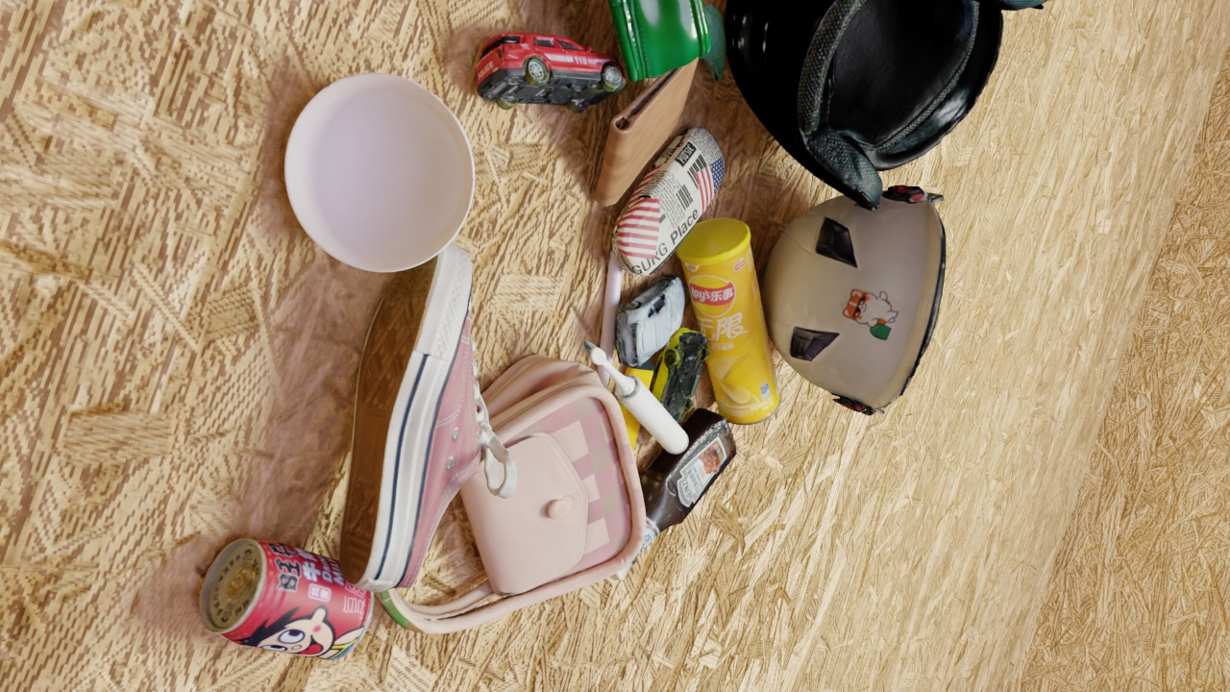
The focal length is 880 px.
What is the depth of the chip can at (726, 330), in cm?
88.3
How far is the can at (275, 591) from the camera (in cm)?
58.7
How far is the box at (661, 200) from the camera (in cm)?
79.1
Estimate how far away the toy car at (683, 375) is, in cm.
86.8
